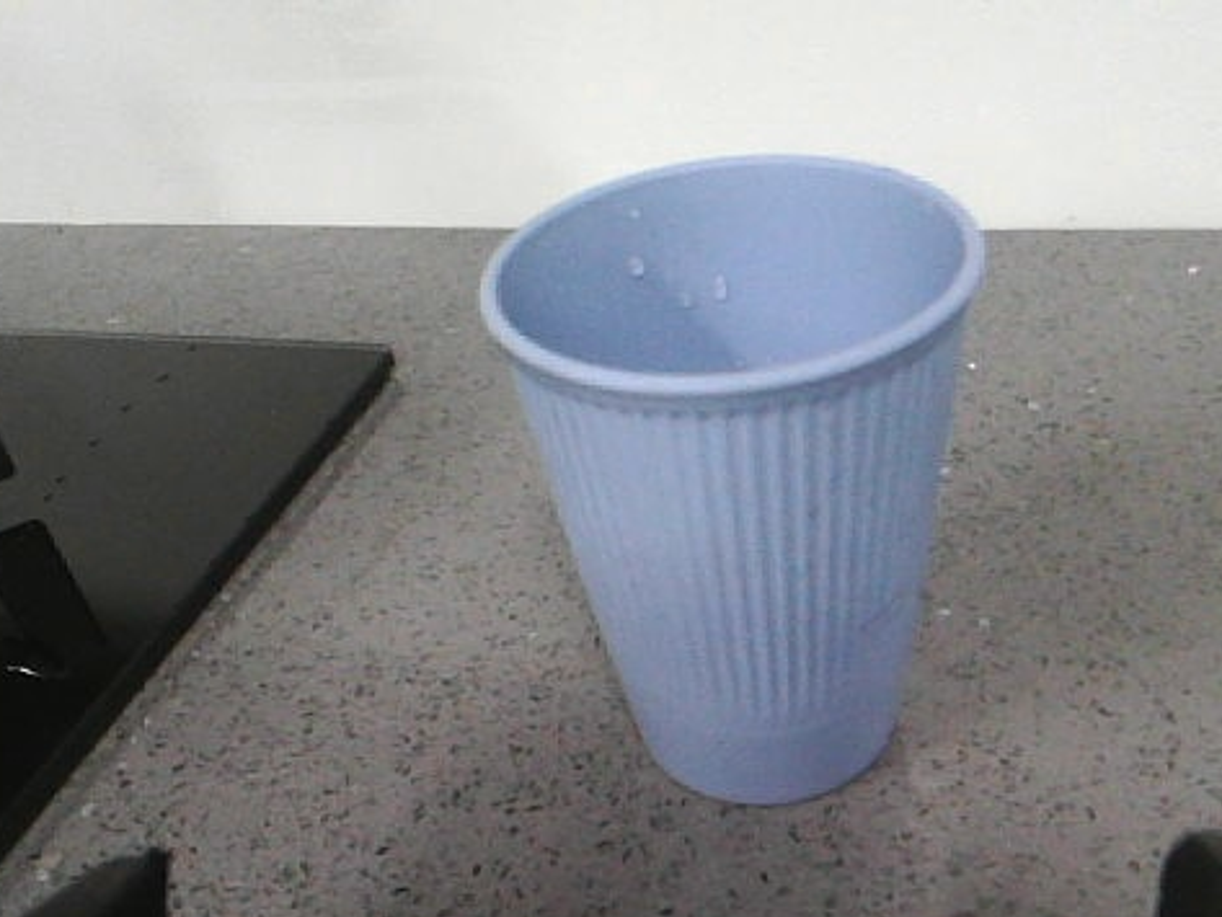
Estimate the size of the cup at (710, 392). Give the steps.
Actual size ≈ 11.3 cm
Edges: (647, 743), (754, 156)
Apparent size = sqrt((754 - 647)^2 + (743 - 156)^2) = 597 px
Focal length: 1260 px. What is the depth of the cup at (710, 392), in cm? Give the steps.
Depth = focal length * actual size / apparent size = 1260 * 11.3 / 597 = 23.8 cm
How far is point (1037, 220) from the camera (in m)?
0.431
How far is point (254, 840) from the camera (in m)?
0.261
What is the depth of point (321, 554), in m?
0.337
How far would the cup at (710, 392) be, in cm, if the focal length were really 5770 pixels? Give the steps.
Depth = focal length * actual size / apparent size = 5770 * 11.3 / 597 = 109.2 cm
